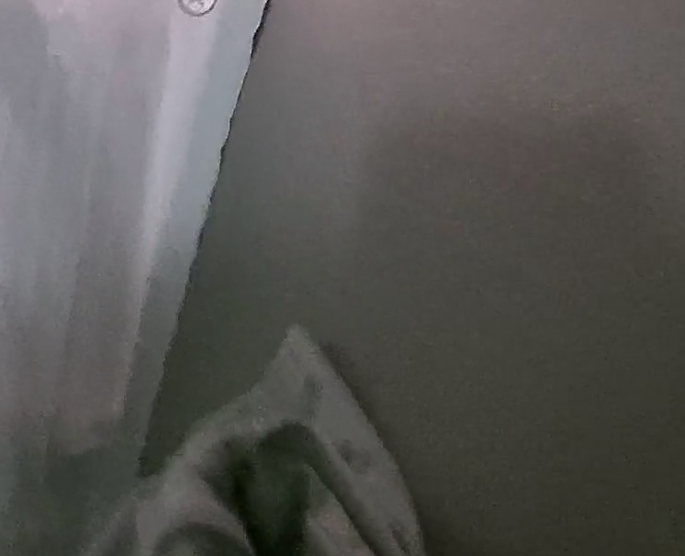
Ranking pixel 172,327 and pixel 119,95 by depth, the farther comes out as pixel 172,327.
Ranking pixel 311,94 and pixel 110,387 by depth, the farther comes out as pixel 110,387.
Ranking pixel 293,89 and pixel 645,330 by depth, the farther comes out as pixel 293,89.
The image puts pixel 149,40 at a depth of 42 centimetres.
